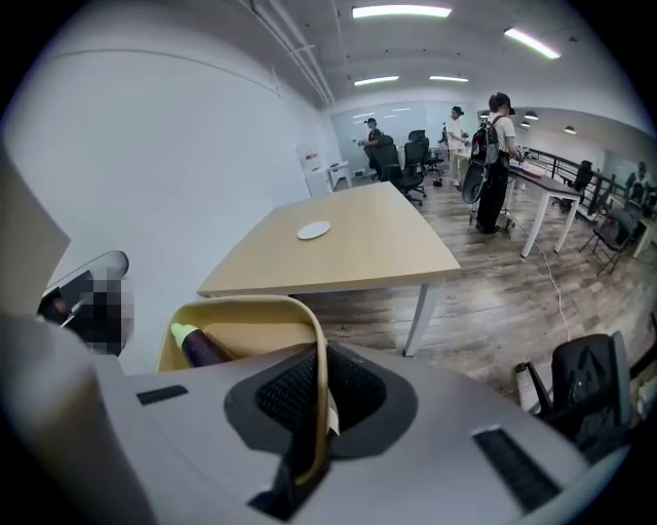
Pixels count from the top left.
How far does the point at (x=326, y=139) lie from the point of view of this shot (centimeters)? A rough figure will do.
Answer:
384
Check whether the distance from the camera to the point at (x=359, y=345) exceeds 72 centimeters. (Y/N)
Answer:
Y
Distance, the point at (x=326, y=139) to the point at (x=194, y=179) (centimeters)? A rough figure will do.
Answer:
463
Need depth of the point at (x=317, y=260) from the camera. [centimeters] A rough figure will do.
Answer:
49
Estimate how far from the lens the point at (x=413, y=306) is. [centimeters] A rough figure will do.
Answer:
101
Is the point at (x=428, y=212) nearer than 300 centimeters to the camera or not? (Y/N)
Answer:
Y
